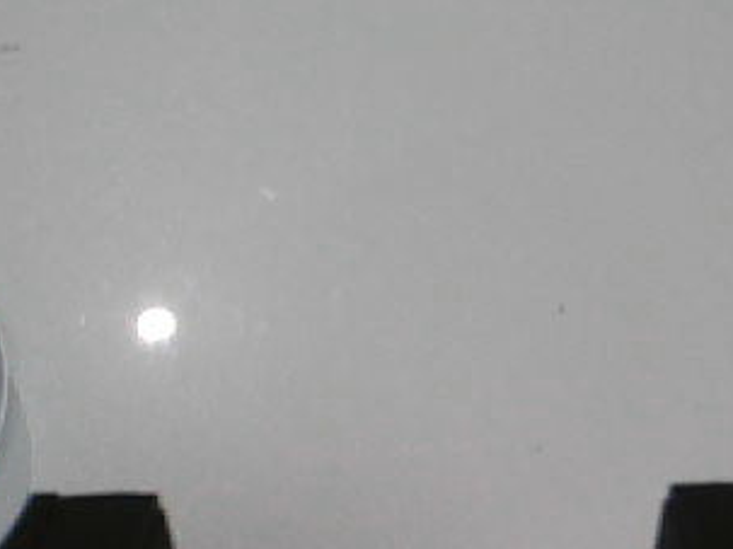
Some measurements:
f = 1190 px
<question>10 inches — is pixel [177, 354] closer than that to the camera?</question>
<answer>No</answer>
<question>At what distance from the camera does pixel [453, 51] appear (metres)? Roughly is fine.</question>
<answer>0.56</answer>
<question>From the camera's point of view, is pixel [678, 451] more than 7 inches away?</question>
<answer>Yes</answer>
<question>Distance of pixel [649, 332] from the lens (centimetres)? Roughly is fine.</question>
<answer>47</answer>
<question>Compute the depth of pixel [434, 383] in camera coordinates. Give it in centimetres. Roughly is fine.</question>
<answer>46</answer>
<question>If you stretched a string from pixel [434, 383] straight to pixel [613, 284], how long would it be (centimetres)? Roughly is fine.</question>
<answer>9</answer>
